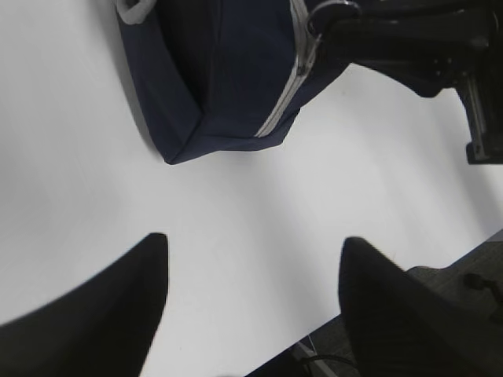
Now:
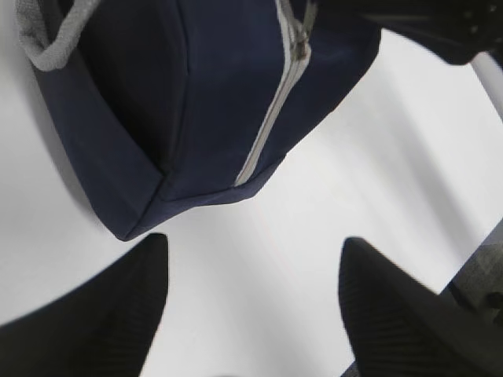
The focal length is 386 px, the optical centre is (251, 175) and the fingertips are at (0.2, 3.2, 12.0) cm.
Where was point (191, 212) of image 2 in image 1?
[226, 153]
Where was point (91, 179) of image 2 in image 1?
[154, 110]
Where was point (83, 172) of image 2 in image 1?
[149, 105]
